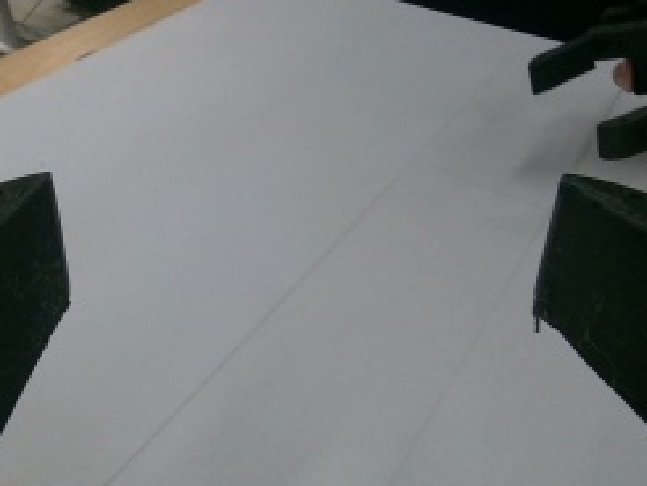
If you stretched a string from the spot at pixel column 252, row 326 straight to the spot at pixel column 149, row 302, how long would it be (mm)? Return JSON.
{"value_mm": 56}
Identify the one closer to the camera: the spot at pixel column 149, row 302 or the spot at pixel column 9, row 310. Return JSON.
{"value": "spot at pixel column 9, row 310"}
How far off is the spot at pixel column 252, row 326 from whoever took this picture (mm)? Return JSON.
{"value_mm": 284}
Distance from the spot at pixel column 9, row 310 to the spot at pixel column 508, row 418 (mm)? Return JSON.
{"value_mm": 232}
For this image, determine the depth of the spot at pixel column 563, row 386. In mm, please. Return JSON.
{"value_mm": 276}
